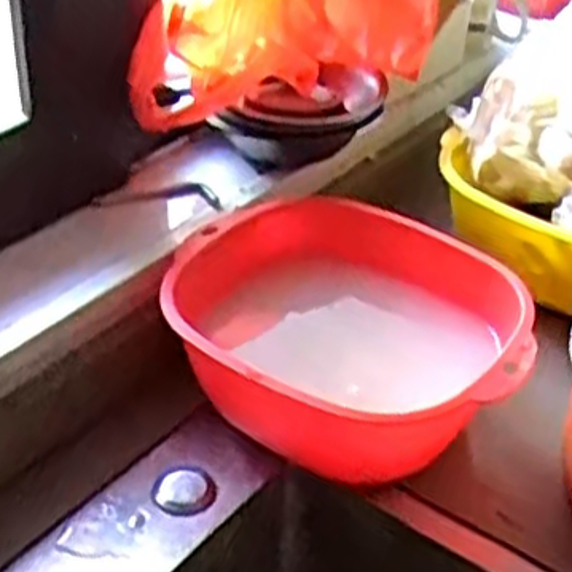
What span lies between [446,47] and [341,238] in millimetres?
304

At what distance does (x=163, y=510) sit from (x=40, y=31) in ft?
1.00

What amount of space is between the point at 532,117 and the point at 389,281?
16.9cm

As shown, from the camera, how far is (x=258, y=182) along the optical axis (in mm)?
779

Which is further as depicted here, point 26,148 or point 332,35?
point 332,35

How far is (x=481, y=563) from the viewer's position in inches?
24.60

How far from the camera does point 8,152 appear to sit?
0.70 metres

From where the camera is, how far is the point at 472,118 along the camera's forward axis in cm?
82.4

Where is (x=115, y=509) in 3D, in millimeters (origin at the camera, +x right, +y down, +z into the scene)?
(-103, 135, 638)

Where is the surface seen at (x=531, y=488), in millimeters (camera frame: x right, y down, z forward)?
(185, 153, 778)

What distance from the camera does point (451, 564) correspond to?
2.088 feet

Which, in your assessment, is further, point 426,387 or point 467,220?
point 467,220

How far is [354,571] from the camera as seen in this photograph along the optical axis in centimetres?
69.2

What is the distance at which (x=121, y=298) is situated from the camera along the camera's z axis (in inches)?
26.53

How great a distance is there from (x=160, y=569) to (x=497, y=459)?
0.29 meters

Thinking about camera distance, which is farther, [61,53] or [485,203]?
[485,203]

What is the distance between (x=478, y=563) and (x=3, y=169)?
15.69 inches

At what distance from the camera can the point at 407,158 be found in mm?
869

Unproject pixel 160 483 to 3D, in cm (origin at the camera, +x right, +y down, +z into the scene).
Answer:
(-7.8, 12.3, 65.3)

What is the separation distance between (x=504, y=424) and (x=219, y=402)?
0.23 meters

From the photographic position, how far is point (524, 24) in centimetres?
98.3
